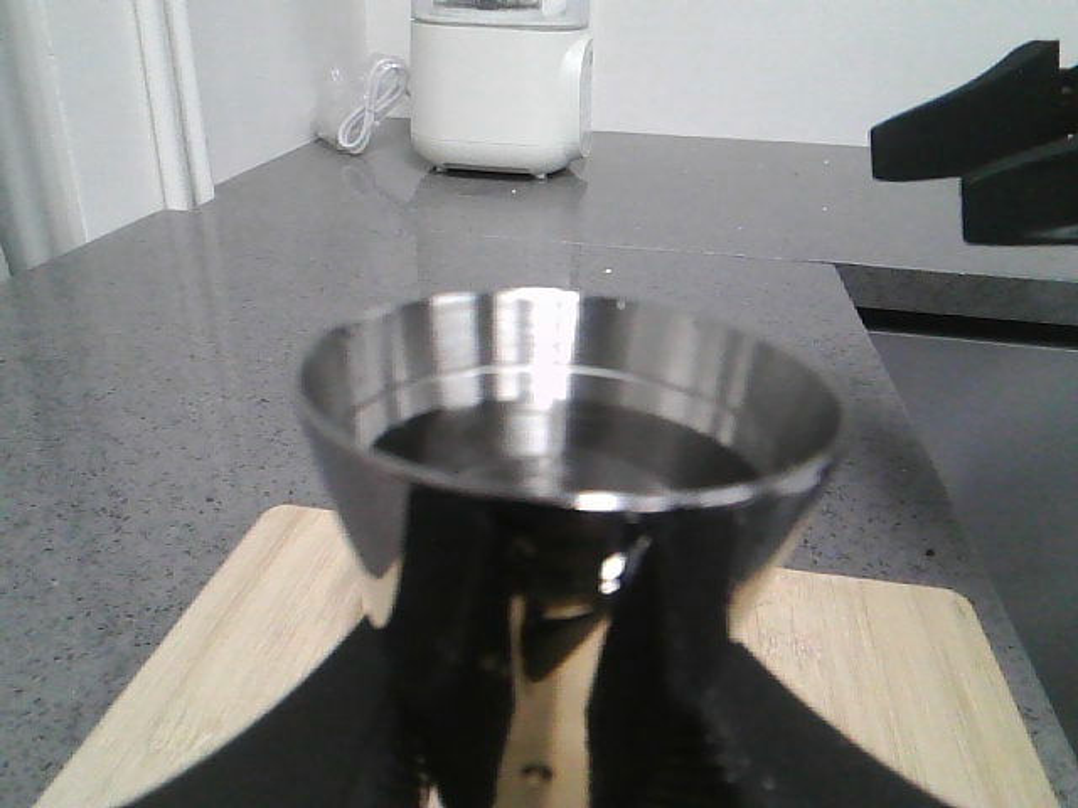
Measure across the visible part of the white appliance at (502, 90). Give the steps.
Physical size ≈ 20.3 cm
Edges: (408, 90), (590, 90)
Size in pixels = 590 − 408 = 182 px
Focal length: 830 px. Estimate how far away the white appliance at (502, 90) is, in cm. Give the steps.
Depth = focal length × physical size / size in pixels = 830 × 20.3 / 182 = 92.6 cm
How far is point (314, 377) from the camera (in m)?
0.095
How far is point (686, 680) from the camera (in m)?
0.073
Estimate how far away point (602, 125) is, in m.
1.236
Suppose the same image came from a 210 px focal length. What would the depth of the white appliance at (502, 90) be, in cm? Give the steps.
Depth = focal length × physical size / size in pixels = 210 × 20.3 / 182 = 23.4 cm
